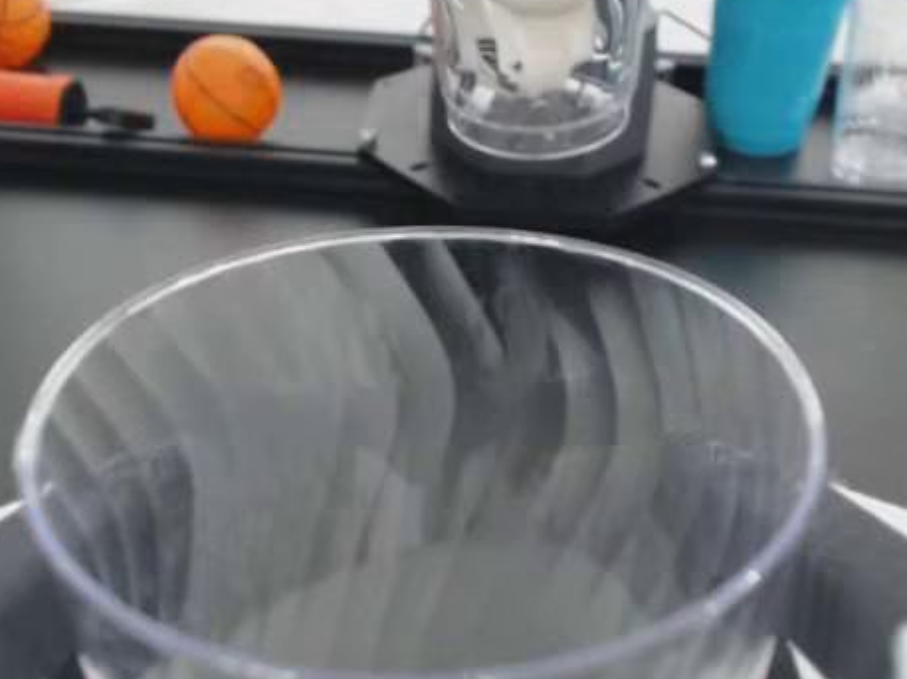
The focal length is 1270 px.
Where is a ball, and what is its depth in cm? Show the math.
Pixel: (226, 86)
Opposite edges: (173, 89), (282, 89)
Size in the image = 282 - 173 = 109 px
True size ≈ 6.2 cm
Distance from the camera = focal length · true size / size in the image = 1270 · 6.2 / 109 = 72.2 cm
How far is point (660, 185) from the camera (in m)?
0.675
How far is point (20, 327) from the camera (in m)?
0.588
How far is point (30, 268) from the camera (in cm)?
62.8
